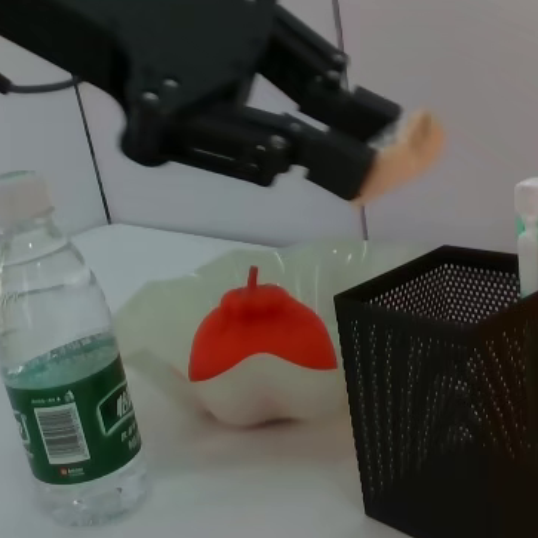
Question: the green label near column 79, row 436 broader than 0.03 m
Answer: Yes.

